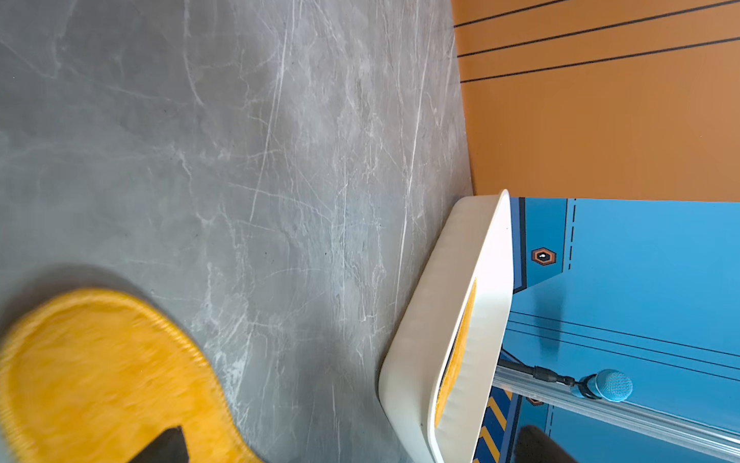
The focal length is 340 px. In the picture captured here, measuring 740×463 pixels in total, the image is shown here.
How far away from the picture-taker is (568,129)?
1.709 feet

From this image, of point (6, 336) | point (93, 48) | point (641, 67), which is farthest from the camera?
point (641, 67)

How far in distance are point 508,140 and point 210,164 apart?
1.644 ft

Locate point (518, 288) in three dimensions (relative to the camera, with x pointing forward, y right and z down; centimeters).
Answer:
(77.3, 32.8, 12.1)

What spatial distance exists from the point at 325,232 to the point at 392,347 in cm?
16.7

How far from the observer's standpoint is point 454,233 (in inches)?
18.31

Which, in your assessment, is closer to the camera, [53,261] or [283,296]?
[53,261]

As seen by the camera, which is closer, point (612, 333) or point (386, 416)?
point (386, 416)

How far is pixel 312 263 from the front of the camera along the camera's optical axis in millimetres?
264

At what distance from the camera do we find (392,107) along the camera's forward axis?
0.353 meters

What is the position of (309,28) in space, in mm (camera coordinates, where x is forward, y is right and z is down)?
(246, -43, -132)

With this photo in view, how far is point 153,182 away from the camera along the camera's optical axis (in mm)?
161

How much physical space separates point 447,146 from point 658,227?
0.364 m

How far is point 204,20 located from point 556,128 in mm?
502

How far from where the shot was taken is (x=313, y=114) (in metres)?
0.254

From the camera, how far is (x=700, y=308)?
24.05 inches

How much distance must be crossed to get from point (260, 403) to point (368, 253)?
0.519 ft

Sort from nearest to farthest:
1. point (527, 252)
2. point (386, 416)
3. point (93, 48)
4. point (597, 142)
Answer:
point (93, 48) → point (386, 416) → point (597, 142) → point (527, 252)

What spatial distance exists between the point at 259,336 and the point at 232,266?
0.169 ft

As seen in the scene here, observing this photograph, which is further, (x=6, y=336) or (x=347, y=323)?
(x=347, y=323)

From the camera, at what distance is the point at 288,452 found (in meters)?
0.253

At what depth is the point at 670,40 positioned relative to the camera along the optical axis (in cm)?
42.1

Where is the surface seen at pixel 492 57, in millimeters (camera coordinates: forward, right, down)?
(510, 172, -229)
